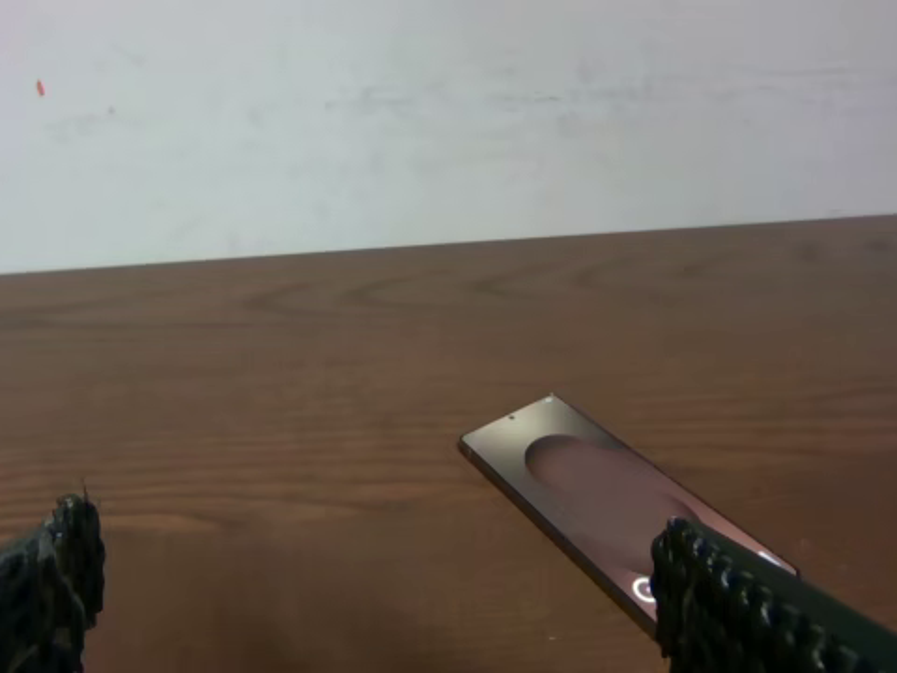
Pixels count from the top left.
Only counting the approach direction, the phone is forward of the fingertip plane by 7 in.
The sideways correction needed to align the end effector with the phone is 4 in to the right.
